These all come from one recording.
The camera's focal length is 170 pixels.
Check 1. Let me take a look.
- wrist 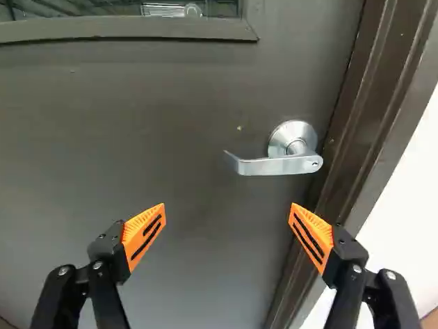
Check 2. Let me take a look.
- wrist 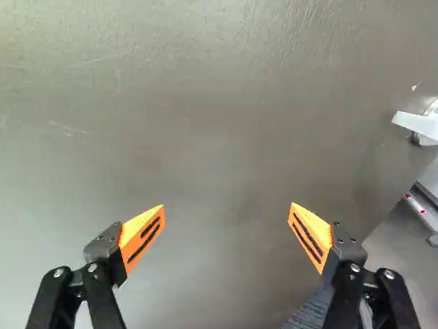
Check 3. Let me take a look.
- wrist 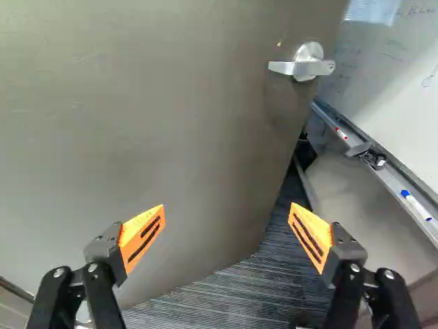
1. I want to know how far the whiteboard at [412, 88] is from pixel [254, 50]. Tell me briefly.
~26.9 in
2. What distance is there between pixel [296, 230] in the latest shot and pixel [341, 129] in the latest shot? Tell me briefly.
Around 39.3 in.
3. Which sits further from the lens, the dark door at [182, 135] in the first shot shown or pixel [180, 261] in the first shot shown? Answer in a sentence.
Pixel [180, 261] in the first shot shown sits farther back.
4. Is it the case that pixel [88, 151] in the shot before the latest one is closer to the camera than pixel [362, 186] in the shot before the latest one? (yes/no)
Yes
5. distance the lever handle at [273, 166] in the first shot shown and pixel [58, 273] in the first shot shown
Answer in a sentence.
I'd say 8.7 in.
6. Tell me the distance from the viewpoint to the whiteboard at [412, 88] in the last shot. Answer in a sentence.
That's 22.8 in.
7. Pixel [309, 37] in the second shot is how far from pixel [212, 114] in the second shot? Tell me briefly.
Straight line: 4.7 in.
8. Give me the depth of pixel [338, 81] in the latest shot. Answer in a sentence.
It's about 41.7 in away.
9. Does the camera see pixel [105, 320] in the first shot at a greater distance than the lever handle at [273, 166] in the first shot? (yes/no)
No
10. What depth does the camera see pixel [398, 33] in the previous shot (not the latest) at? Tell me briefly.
Roughly 6.7 in.
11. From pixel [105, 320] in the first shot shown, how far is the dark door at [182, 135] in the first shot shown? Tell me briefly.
Close to 8.9 in.
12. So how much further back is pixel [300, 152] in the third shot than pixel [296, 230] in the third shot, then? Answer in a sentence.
That's about 67.8 in.
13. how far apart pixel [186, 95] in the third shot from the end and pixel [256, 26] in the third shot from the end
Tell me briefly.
~4.9 in
